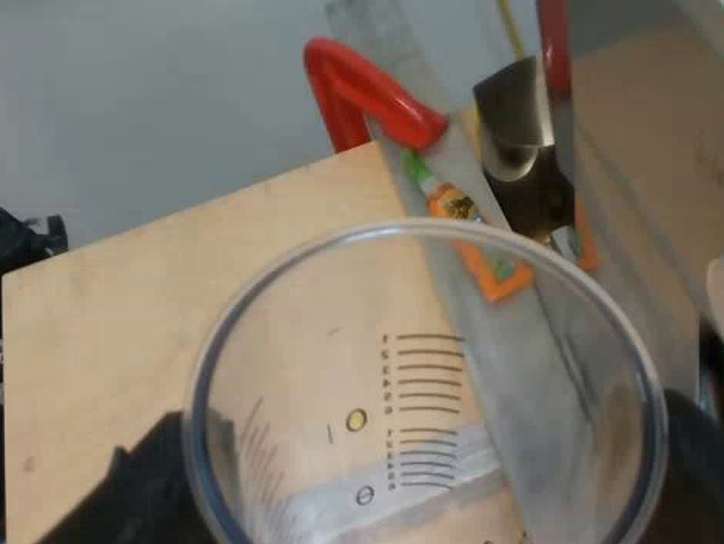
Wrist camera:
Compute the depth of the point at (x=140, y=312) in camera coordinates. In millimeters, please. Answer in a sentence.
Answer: The camera is 624 mm from the point at (x=140, y=312).
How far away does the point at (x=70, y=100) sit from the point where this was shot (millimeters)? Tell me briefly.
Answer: Looks like 1132 mm.
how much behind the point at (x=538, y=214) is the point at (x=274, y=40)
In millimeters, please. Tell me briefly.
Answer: Estimated 615 mm.
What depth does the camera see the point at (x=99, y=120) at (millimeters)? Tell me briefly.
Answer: Maybe 1164 mm.
